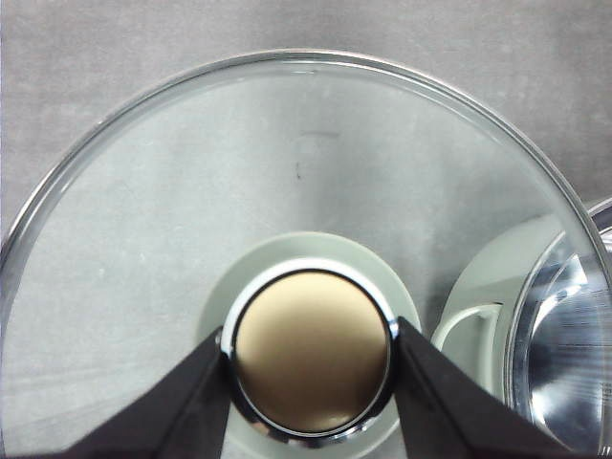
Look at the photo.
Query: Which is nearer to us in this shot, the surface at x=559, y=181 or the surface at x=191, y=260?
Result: surface at x=559, y=181
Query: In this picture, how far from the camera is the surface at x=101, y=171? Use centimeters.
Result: 40.0
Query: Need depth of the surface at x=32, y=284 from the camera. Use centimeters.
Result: 37.6
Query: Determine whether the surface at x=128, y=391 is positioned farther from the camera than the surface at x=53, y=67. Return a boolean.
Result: False
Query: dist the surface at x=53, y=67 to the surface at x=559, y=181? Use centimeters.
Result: 45.0
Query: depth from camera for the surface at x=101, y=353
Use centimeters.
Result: 36.7
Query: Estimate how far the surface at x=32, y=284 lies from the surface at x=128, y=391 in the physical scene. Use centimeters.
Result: 12.5
